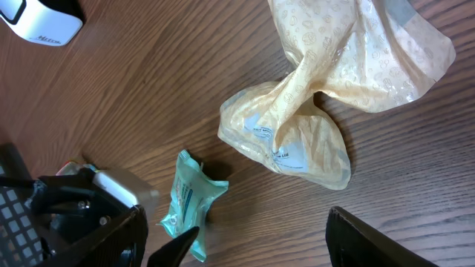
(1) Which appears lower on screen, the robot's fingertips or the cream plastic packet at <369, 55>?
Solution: the robot's fingertips
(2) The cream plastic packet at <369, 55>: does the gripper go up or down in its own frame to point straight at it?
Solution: up
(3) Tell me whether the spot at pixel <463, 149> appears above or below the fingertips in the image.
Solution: above
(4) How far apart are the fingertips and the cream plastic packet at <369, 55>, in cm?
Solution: 14.3
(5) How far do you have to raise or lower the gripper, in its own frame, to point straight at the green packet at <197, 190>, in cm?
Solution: down by 10.9
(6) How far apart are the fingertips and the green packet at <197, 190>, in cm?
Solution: 19.7
